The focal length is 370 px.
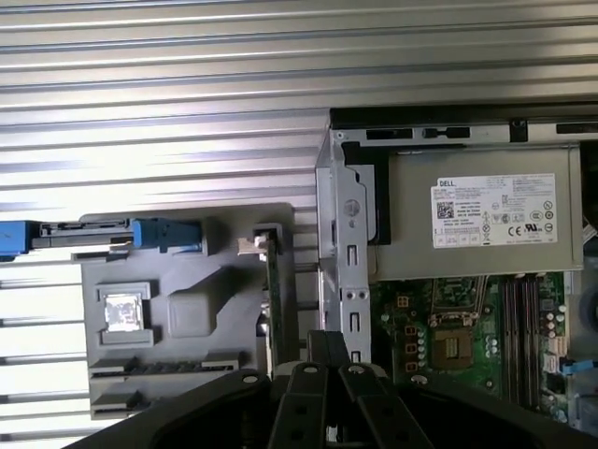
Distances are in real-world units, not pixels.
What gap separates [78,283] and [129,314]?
0.224 feet

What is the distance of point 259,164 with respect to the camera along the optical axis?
1.242 ft

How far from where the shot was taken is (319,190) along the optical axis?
37.0cm

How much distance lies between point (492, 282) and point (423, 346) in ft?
0.312

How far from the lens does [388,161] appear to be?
0.212m

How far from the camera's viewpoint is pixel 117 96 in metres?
0.377

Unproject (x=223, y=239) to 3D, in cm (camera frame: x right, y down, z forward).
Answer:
(-7.6, 1.1, 37.2)

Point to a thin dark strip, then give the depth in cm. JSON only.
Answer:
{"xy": [272, 299], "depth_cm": 30.1}

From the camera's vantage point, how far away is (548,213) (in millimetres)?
225

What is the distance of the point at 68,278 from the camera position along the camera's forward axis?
378 millimetres

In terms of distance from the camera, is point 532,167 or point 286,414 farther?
point 532,167

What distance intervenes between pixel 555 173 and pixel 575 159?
0.015m

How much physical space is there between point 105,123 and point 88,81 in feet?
0.154

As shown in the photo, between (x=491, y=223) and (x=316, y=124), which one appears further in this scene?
(x=316, y=124)

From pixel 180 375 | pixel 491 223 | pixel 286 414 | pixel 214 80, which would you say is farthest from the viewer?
pixel 214 80

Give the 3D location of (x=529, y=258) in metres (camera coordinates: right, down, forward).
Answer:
(0.141, 0.019, 0.225)

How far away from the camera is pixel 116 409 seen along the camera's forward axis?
35.4cm

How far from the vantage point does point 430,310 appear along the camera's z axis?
0.366 m
